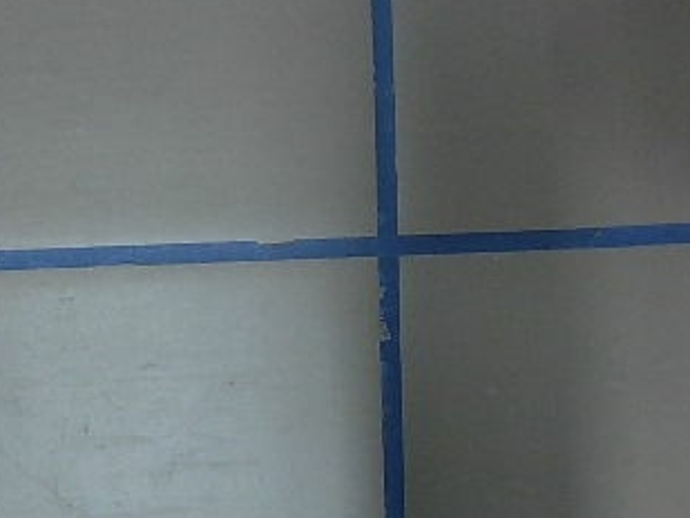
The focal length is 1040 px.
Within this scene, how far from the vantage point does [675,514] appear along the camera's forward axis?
0.52m

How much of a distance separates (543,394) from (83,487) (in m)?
0.23

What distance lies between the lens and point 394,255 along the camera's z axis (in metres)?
0.51

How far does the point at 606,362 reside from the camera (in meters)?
0.52

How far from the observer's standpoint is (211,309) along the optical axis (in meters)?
0.51

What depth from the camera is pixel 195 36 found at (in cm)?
49.6

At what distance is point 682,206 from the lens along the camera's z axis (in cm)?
51.1

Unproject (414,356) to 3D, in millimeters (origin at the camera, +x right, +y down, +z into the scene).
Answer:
(34, 48, 511)

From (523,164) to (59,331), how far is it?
0.791 ft

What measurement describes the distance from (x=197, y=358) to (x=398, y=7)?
19.5 centimetres

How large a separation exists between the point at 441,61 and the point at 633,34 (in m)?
0.09

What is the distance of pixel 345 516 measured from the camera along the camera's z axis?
0.52 meters

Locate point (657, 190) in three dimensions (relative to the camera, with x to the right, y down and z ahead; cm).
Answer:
(15.1, -3.3, 51.0)

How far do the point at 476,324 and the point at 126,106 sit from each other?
20.1cm

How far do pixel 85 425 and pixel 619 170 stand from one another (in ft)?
0.95

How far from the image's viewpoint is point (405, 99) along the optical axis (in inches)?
19.76

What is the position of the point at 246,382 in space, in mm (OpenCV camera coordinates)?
(-49, 61, 508)

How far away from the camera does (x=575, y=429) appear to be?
1.694 ft
